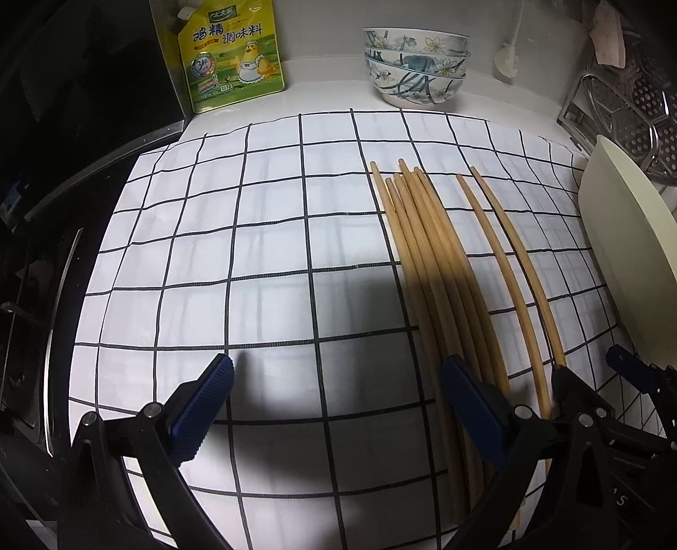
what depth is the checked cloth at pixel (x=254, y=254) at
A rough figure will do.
15cm
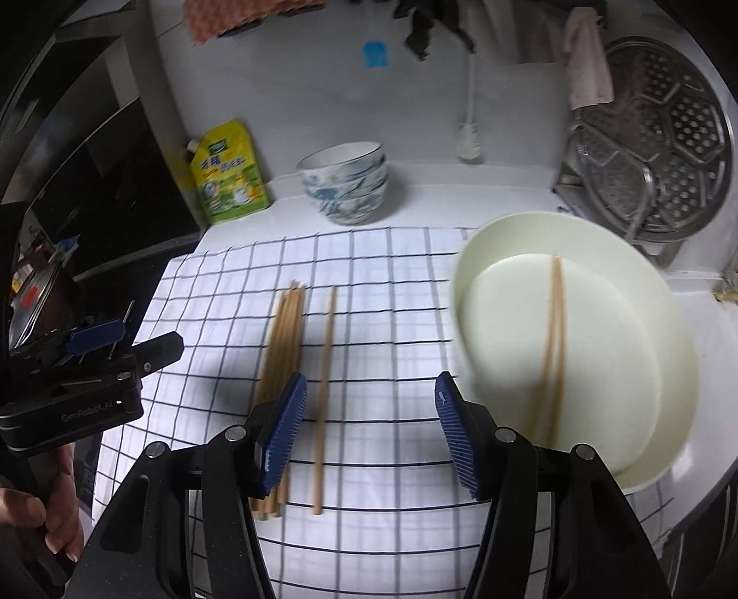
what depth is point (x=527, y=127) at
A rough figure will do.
35cm
